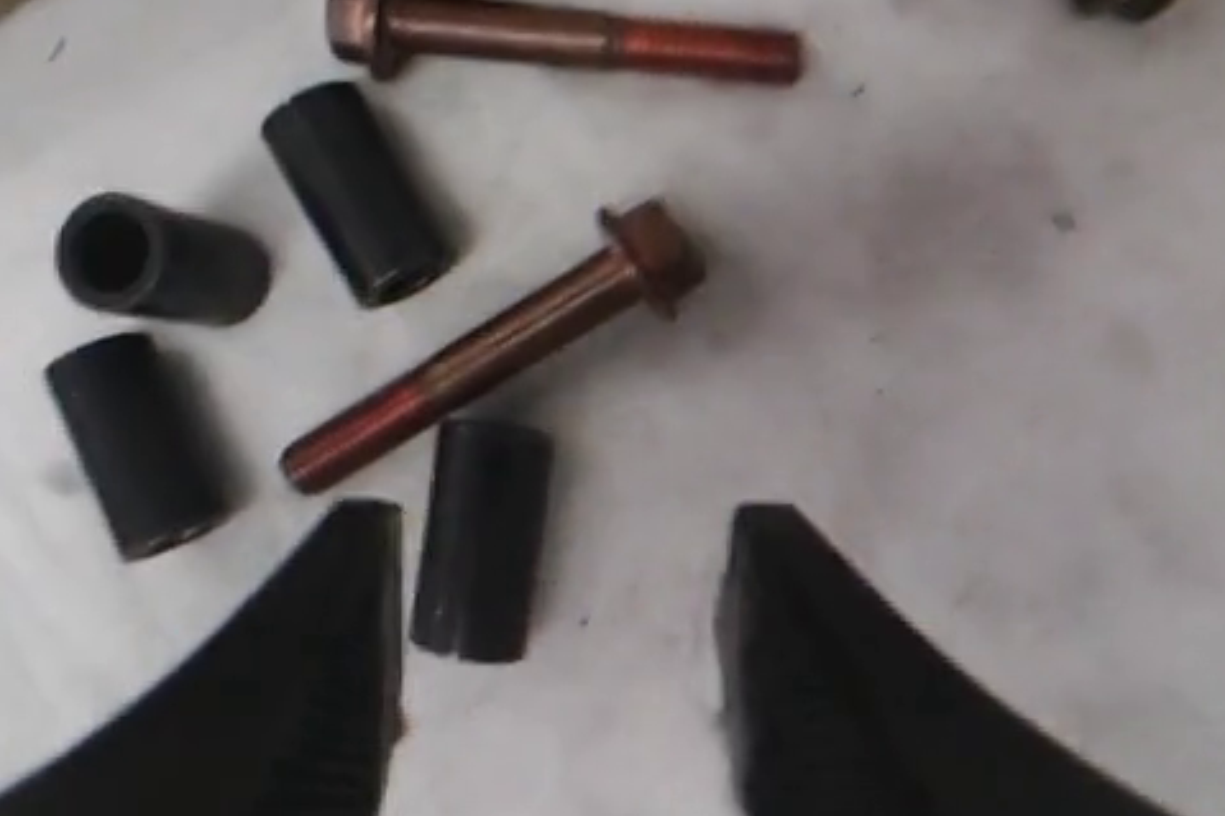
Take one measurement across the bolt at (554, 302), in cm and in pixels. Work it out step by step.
True size ≈ 6.6 cm
Opposite edges: (318, 427), (687, 233)
Size in the image = √((687 - 318)² + (427 - 233)²) = 417 px
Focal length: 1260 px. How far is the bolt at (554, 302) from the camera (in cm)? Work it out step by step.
Distance = focal length · true size / size in the image = 1260 · 6.6 / 417 = 19.9 cm
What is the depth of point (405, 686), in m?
0.20
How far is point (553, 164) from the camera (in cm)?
21.0
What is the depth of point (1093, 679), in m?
0.19
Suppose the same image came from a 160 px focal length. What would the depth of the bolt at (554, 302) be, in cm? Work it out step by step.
Distance = focal length · true size / size in the image = 160 · 6.6 / 417 = 2.5 cm
